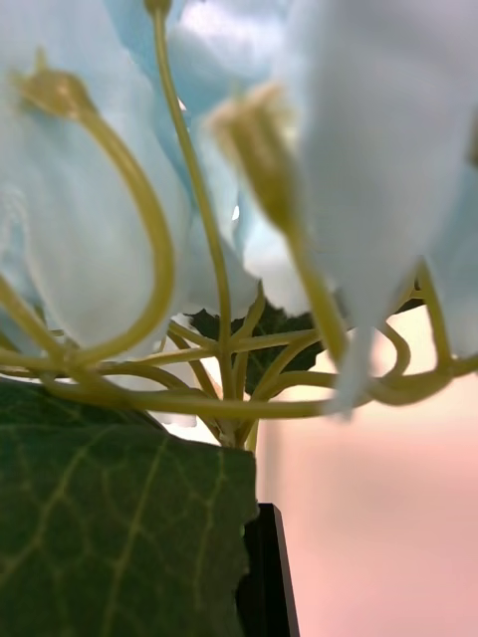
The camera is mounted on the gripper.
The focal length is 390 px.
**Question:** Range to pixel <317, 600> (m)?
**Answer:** about 0.310 meters

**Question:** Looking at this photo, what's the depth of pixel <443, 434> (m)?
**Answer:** about 0.304 meters

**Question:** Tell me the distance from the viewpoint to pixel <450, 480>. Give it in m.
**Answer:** about 0.299 meters

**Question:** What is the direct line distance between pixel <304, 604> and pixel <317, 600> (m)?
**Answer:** about 0.011 meters

